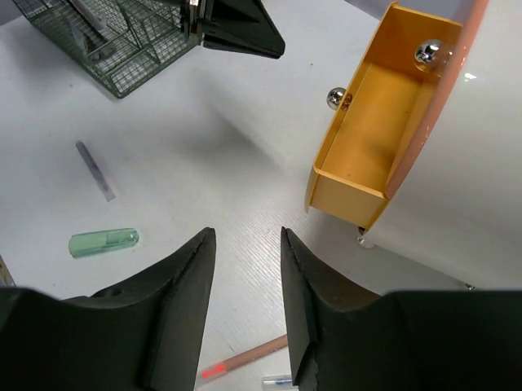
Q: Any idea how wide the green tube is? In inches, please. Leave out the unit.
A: 1.1
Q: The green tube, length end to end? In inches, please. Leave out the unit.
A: 3.4
